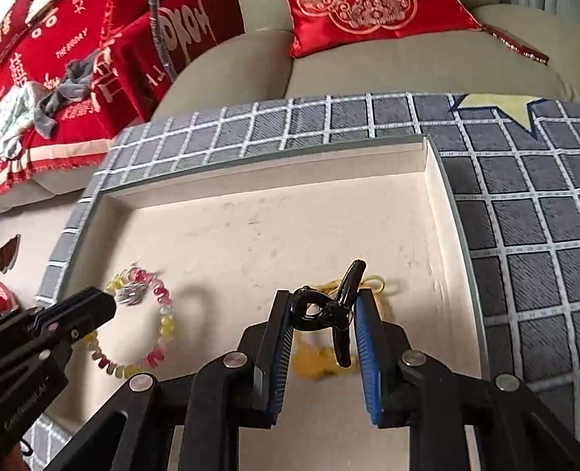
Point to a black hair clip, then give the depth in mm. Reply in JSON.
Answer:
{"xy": [331, 311], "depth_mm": 119}

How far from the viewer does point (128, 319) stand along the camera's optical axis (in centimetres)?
21.3

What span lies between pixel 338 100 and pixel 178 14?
80.0 centimetres

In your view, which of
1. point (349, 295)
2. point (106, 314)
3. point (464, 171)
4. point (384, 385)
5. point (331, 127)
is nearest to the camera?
point (384, 385)

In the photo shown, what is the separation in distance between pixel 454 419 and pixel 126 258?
265 mm

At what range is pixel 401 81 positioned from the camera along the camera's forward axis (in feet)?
1.404

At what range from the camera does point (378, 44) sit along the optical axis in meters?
0.513

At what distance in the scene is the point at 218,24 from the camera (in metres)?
0.927

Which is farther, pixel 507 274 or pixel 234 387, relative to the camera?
pixel 507 274

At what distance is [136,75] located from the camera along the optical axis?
63.5 centimetres

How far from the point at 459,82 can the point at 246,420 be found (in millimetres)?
499

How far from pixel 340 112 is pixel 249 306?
0.193 meters

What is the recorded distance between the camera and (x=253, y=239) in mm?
218

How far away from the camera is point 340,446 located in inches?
5.29

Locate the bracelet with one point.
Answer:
(138, 321)

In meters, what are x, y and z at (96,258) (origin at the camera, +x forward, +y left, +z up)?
(0.251, 0.181, -0.023)

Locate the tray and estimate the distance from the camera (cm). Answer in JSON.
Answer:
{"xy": [207, 229], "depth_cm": 23.6}

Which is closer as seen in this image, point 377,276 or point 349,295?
point 349,295

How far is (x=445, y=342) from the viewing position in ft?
0.482

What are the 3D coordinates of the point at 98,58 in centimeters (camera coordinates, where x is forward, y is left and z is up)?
(59.6, 50.3, 43.7)
